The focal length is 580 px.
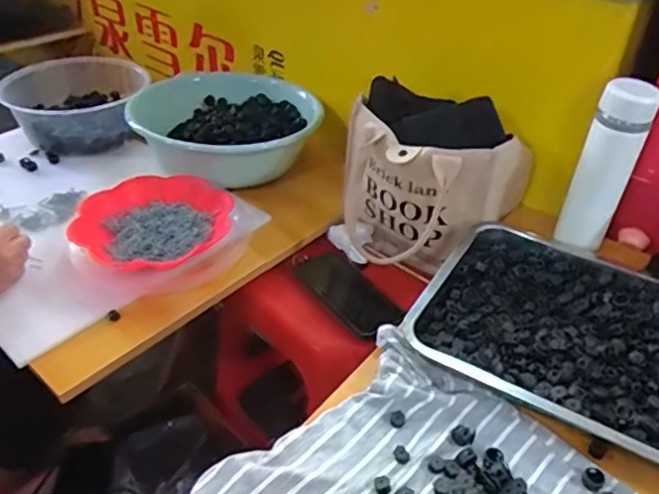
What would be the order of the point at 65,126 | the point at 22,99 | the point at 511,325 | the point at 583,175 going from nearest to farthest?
the point at 511,325 < the point at 583,175 < the point at 65,126 < the point at 22,99

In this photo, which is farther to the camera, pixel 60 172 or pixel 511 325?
pixel 60 172

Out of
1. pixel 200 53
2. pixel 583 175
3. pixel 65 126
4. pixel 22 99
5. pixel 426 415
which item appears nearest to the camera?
pixel 426 415

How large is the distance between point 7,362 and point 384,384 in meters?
0.417

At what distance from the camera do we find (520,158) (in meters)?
0.723

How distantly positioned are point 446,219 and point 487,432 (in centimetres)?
29.4

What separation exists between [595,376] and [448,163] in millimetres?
278

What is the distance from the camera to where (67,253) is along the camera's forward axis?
71.8cm

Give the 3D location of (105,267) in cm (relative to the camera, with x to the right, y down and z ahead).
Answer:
(-26.5, 2.4, 68.4)

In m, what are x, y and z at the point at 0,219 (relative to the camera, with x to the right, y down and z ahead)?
(-0.454, -0.038, 0.799)

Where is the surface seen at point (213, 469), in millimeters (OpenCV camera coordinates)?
(-96, 185, 479)

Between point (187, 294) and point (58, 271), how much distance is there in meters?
0.160

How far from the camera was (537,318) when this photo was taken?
611 millimetres

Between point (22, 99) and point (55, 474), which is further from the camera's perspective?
point (22, 99)

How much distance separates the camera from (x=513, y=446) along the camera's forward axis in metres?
0.509

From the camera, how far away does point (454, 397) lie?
1.771 ft

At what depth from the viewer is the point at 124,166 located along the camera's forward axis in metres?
0.912

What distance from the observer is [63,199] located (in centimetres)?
83.3

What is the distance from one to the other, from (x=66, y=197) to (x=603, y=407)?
737 millimetres

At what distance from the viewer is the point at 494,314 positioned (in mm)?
615

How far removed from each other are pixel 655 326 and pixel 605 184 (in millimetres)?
190

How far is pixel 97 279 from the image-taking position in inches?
27.45

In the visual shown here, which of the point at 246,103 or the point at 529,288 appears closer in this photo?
the point at 529,288
